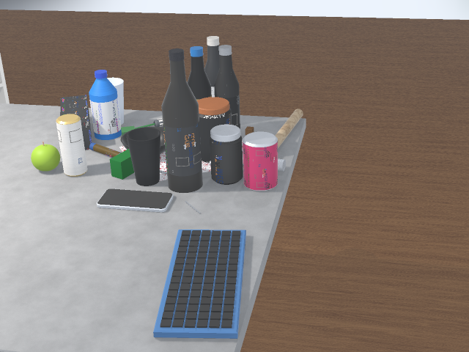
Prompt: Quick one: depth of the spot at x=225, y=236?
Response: 1.33 meters.

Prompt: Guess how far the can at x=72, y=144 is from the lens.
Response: 1.57 meters.

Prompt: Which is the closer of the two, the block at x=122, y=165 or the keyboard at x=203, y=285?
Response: The keyboard.

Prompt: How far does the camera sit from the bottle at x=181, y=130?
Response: 1.45 meters.

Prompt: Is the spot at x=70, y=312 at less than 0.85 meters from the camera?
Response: No.

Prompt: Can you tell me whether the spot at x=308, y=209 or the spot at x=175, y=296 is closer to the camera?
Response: The spot at x=175, y=296.

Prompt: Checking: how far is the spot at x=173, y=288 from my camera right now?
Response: 1.19 meters.

